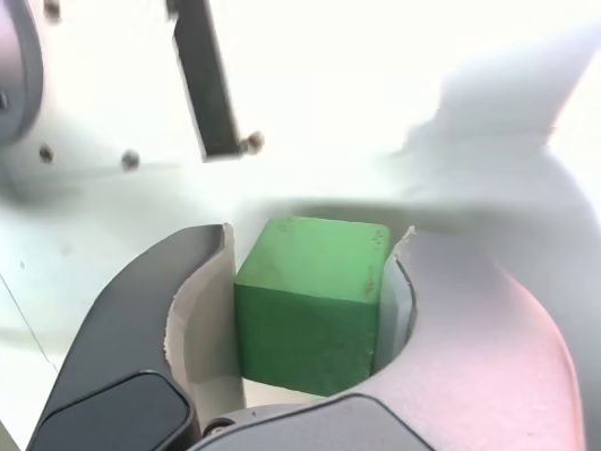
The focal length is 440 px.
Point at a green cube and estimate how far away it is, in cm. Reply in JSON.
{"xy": [310, 274], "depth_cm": 12.0}
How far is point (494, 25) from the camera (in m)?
0.141
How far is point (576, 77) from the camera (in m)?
0.141
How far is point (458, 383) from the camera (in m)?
0.063
